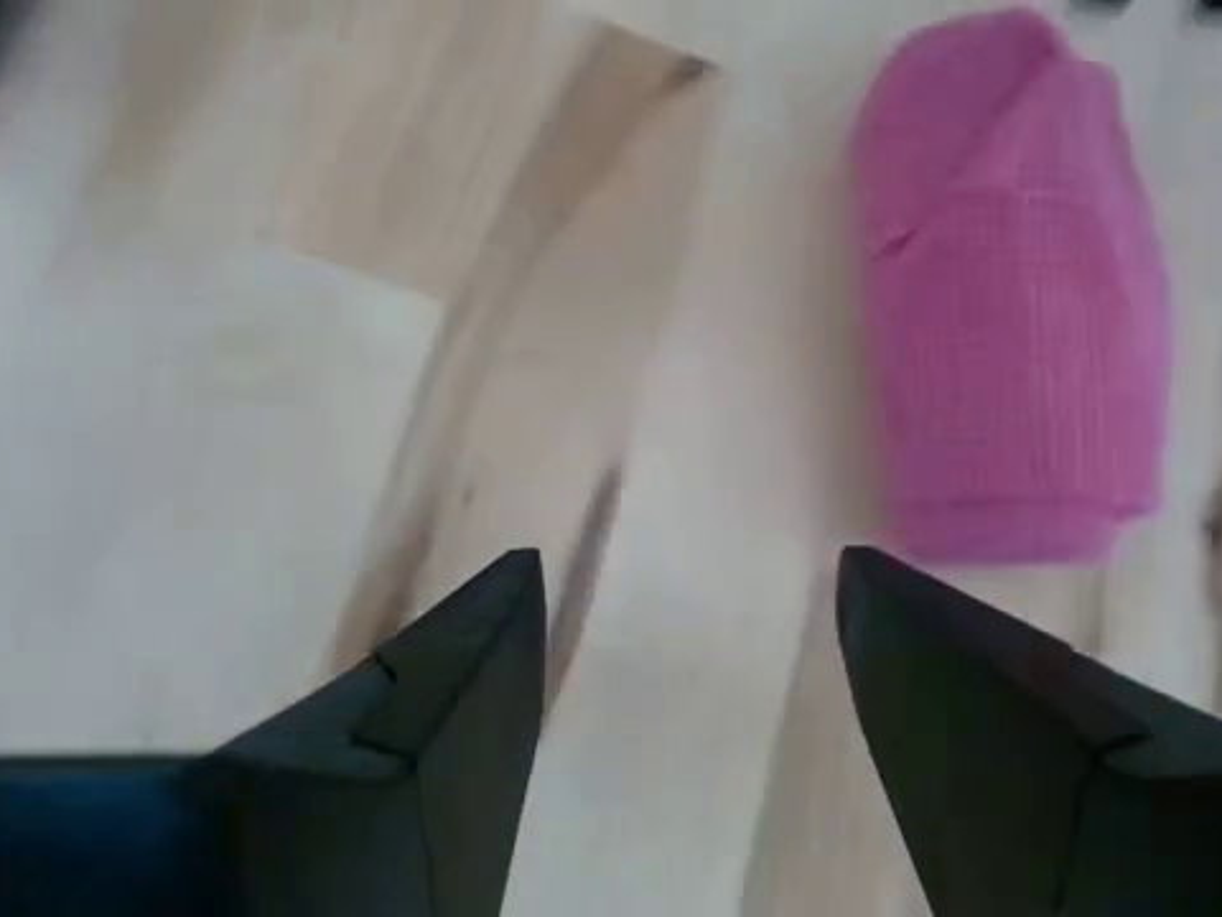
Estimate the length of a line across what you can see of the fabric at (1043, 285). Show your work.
Physical size: about 5.8 cm
Edges: (864, 300), (1164, 276)
Apparent size = sqrt((1164 - 864)^2 + (300 - 276)^2) = 301 px
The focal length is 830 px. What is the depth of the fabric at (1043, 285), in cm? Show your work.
Distance = focal length * physical size / apparent size = 830 * 5.8 / 301 = 16.0 cm
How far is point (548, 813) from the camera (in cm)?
15.4
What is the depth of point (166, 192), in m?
0.160
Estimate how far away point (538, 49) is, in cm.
17.9
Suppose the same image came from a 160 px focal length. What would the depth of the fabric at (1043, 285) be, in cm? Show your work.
Distance = focal length * physical size / apparent size = 160 * 5.8 / 301 = 3.1 cm
